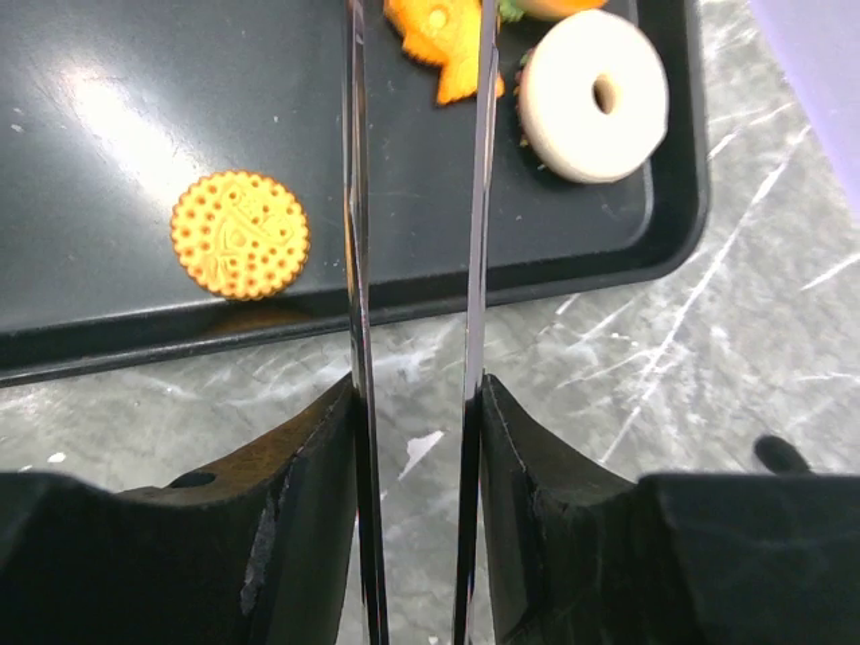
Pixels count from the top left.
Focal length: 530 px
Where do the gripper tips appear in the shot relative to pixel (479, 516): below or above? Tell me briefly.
The gripper tips appear above pixel (479, 516) in the shot.

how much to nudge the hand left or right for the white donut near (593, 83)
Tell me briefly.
70 millimetres to the right, approximately.

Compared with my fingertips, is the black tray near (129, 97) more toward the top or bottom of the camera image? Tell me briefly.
The black tray near (129, 97) is nearer the top of the camera image than the fingertips.

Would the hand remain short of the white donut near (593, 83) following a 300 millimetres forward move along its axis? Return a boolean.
false

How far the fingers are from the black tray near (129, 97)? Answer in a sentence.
That's about 148 millimetres.

